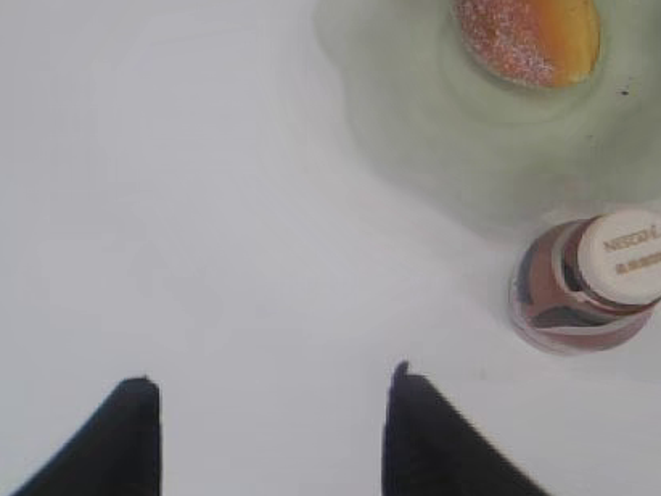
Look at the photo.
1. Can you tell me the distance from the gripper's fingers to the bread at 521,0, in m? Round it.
0.34
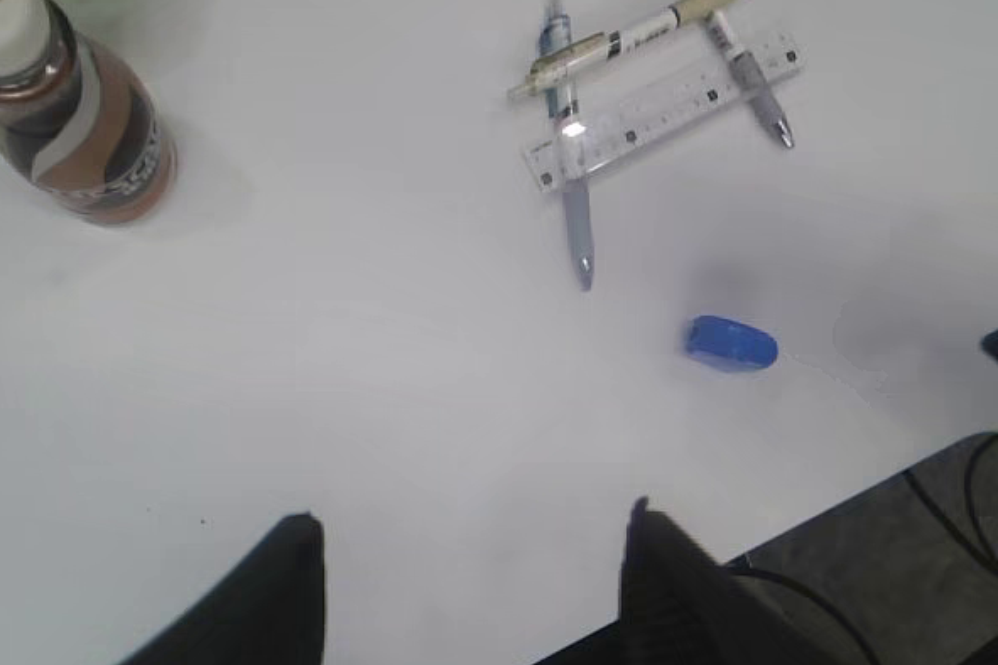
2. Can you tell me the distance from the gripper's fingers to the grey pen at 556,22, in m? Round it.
0.36
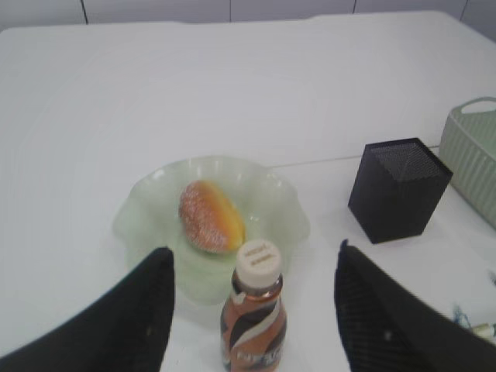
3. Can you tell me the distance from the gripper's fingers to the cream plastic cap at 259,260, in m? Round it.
0.14
